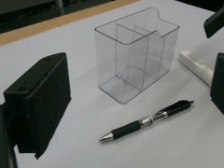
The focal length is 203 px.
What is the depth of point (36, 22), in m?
2.040
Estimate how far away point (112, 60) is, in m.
0.268
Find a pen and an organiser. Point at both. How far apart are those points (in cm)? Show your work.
Pen: pixel (146, 120), depth ≈ 26.5 cm
Organiser: pixel (137, 54), depth ≈ 26.1 cm
Difference in the image plane ≈ 8.7 cm
Depth difference = 26.5 − 26.1 = 0.4 cm
Straight-line distance = √(difference in the image plane² + depth difference²) = √(8.7² + 0.4²) = 8.7 cm
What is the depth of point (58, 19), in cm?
58.2
